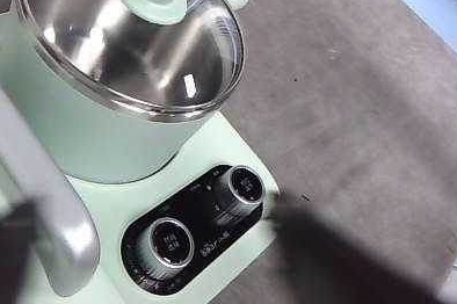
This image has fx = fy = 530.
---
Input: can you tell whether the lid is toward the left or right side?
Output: left
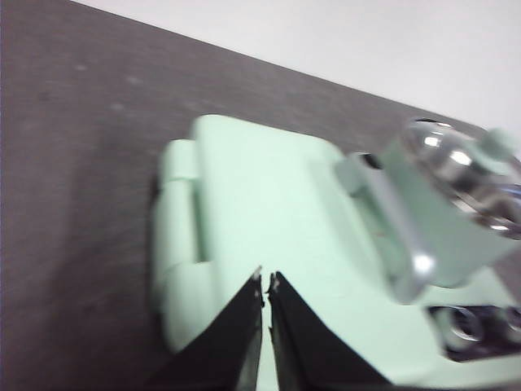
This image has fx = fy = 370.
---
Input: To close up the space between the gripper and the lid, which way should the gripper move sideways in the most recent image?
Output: right
